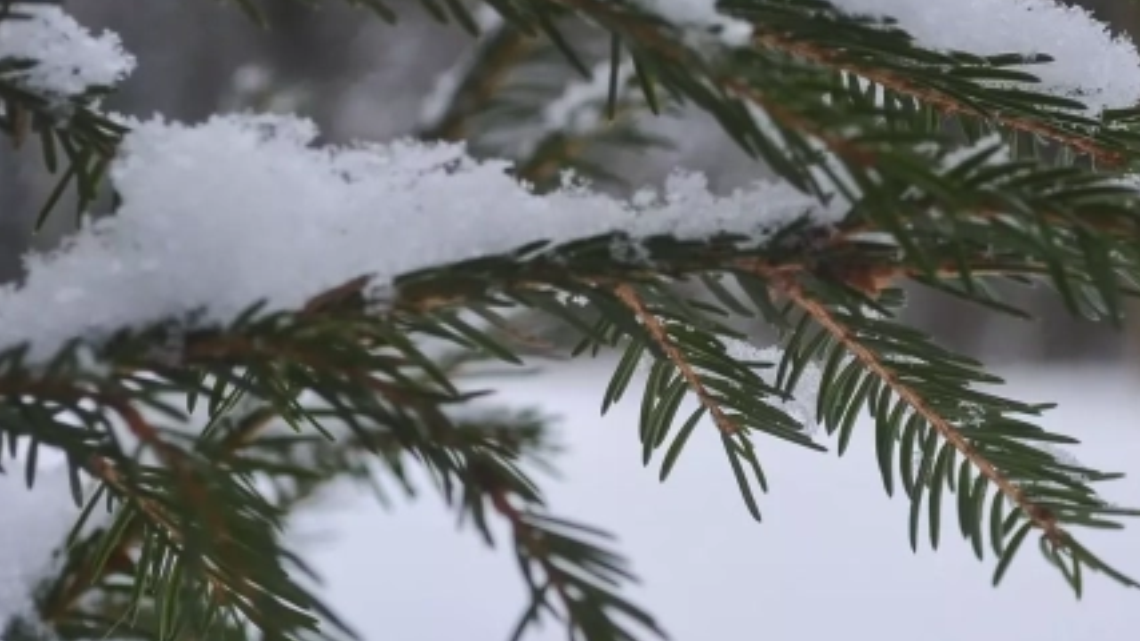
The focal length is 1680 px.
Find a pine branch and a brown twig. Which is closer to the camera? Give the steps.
Pine branch: pixel (639, 36), depth ≈ 21.4 cm
Brown twig: pixel (919, 407), depth ≈ 26.7 cm
Compare the depths: 21.4 < 26.7
Closer to the camera: pine branch
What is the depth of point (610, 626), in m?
0.203
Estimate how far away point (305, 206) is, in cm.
22.6
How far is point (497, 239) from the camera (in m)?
0.233
